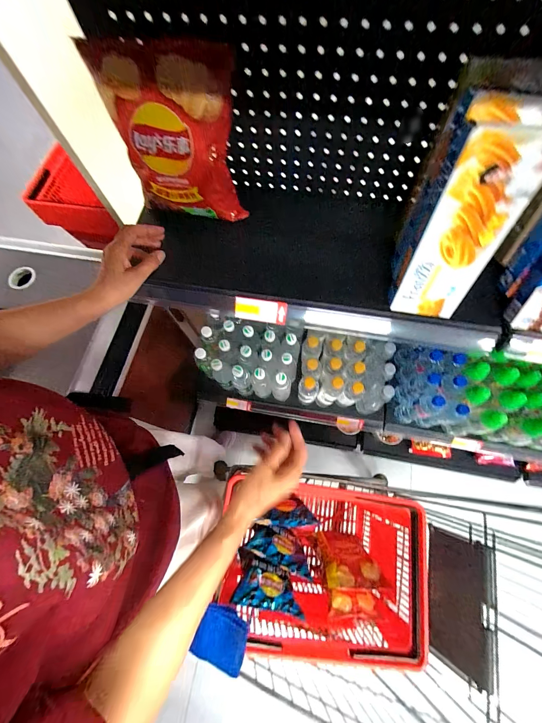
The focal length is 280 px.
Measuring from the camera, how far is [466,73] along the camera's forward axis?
1.141 ft

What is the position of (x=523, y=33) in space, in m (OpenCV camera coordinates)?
(0.287, -0.373, 0.313)

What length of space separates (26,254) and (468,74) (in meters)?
0.982

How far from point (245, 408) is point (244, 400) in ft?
0.103

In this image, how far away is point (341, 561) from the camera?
707 mm

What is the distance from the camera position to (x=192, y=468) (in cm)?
73.3

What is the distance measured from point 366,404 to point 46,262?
101.0 cm

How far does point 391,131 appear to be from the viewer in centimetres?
44.7

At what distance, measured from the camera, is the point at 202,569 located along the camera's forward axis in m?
0.329

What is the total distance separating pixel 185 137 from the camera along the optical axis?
411 mm

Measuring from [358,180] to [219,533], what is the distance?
0.645 m

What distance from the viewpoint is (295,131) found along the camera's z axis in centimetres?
47.8

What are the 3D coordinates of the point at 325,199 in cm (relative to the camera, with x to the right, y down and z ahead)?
(11.5, -34.3, 58.4)

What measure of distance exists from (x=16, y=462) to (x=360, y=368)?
781 millimetres

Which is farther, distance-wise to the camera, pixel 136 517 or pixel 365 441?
pixel 365 441

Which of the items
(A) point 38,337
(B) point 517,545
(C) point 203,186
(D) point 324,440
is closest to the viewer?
(A) point 38,337

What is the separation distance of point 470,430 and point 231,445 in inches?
37.23

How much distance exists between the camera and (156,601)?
31.6 cm

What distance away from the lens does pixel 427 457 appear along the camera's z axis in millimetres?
1228

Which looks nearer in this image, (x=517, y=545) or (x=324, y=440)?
(x=517, y=545)

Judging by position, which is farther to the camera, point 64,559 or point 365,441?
point 365,441

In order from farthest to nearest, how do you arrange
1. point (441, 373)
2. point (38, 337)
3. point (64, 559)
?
point (441, 373) → point (38, 337) → point (64, 559)

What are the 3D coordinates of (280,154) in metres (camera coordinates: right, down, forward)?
(0.018, -0.389, 0.519)
